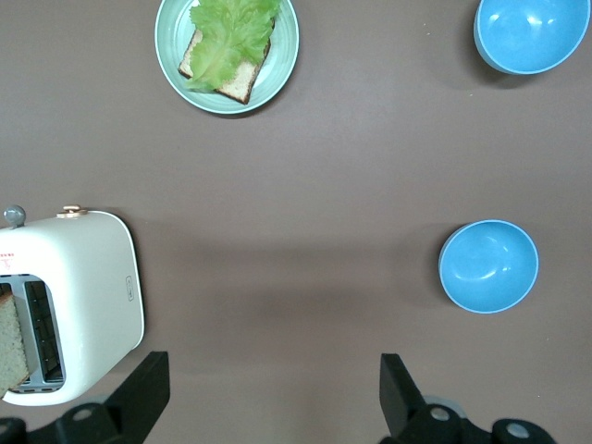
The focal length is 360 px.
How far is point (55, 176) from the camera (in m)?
0.554
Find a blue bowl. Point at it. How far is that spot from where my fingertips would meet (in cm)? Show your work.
Where the fingertips would meet: pixel (276, 361), depth ≈ 16.4 cm
Blue bowl: pixel (490, 256), depth ≈ 53.6 cm
Ahead = object depth - fingertip depth = 53.6 - 16.4 = 37.2 cm
Right of the fingertips ≈ 29.9 cm
Down from the fingertips ≈ -1.6 cm
Distance = sqrt(ahead^2 + right^2 + down^2) = sqrt(37.2^2 + 29.9^2 + (-1.6)^2) = 47.8 cm
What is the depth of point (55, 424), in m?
0.102
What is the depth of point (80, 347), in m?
0.425
